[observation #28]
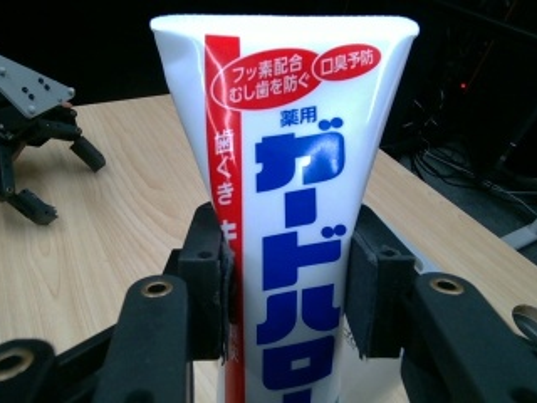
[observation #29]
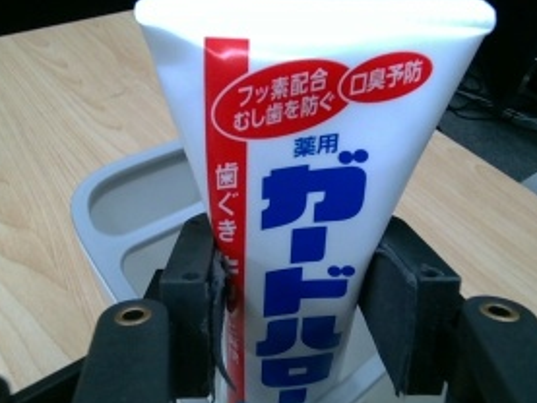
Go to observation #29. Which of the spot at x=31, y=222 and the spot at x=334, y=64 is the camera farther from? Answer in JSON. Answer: {"estimate": "spot at x=31, y=222"}
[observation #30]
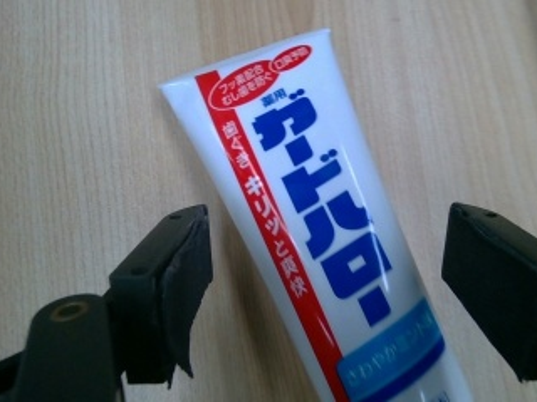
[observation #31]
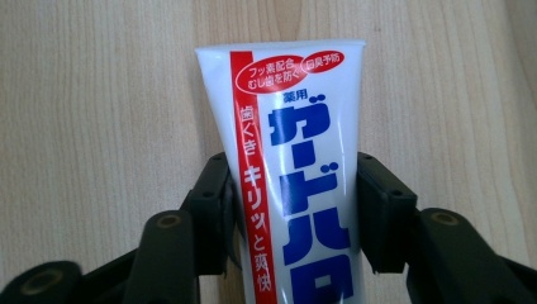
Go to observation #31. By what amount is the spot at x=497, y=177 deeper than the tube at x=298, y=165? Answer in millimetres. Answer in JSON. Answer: {"estimate_mm": 46}
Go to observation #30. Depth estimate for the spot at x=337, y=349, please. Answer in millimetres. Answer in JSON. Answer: {"estimate_mm": 100}
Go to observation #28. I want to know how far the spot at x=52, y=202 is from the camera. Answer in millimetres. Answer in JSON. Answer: {"estimate_mm": 377}
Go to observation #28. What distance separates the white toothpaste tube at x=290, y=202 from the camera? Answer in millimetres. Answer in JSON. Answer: {"estimate_mm": 79}
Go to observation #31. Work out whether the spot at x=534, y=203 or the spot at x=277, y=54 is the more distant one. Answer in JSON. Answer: {"estimate": "spot at x=534, y=203"}
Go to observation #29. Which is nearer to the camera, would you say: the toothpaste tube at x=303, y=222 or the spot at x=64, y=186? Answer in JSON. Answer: {"estimate": "toothpaste tube at x=303, y=222"}
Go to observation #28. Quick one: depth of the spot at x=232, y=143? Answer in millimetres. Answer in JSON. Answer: {"estimate_mm": 73}
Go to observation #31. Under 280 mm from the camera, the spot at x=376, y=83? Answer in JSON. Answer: {"estimate": true}
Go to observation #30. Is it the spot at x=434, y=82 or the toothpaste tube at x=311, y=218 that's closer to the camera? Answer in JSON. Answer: {"estimate": "toothpaste tube at x=311, y=218"}
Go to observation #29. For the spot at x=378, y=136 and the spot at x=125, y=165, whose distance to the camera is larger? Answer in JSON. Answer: {"estimate": "spot at x=125, y=165"}
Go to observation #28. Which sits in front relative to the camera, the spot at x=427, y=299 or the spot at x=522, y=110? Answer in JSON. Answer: {"estimate": "spot at x=427, y=299"}
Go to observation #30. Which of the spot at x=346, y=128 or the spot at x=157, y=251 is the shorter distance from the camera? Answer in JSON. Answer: {"estimate": "spot at x=157, y=251"}
